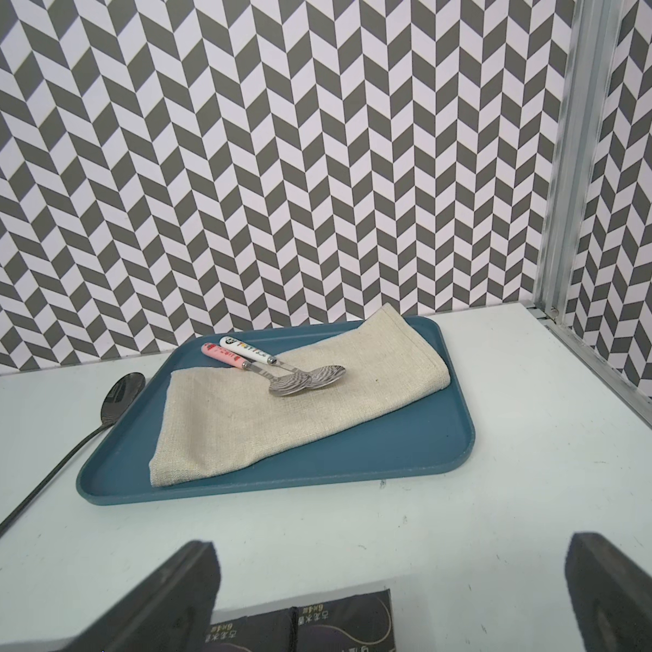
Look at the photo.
- The black spoon - right of the hand or not?
- no
- How much distance separates the camera from the beige cloth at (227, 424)? Round it. Reply in plain English.
- From the viewpoint of this photo, the beige cloth is 30 centimetres away.
- Figure out whether the beige cloth lies left or right of the hand. Reply in plain English.
- To bring the tool in line with the beige cloth, nudge it left.
